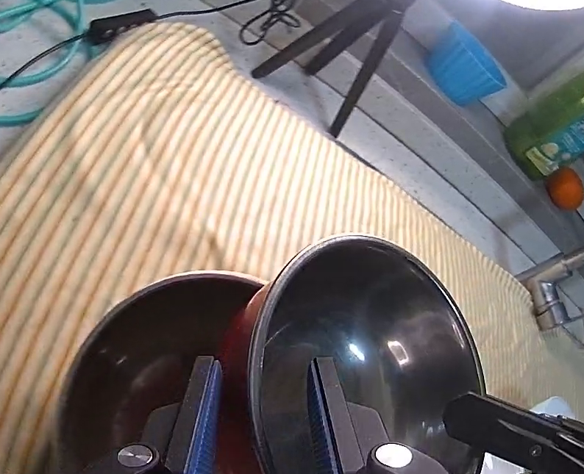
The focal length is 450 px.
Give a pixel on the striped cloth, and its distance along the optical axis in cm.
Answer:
(129,177), 26.6 cm

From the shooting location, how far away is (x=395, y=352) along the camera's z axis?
0.175m

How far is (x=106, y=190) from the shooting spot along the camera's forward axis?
0.829ft

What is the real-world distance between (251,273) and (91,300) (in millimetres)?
106

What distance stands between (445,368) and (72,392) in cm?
14.1

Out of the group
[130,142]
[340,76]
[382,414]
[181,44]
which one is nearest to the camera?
[382,414]

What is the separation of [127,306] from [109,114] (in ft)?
0.564

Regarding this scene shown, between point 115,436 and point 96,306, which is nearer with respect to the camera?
point 115,436

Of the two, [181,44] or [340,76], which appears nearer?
[181,44]

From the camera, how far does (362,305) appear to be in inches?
6.68

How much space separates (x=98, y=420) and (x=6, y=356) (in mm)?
78

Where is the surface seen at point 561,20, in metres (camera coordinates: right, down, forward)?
(0.409, -0.327, 0.532)

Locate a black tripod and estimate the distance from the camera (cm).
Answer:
[350,37], 44.7 cm

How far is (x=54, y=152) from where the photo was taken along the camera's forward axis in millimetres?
240

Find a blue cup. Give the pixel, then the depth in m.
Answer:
(464,63), 0.499 m

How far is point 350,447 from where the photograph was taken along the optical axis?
8.1cm

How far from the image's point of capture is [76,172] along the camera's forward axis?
245 mm

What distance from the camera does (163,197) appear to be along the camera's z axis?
27.6cm

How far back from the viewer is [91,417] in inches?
5.48

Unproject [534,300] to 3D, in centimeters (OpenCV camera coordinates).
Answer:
(32.0, 8.0, 52.7)
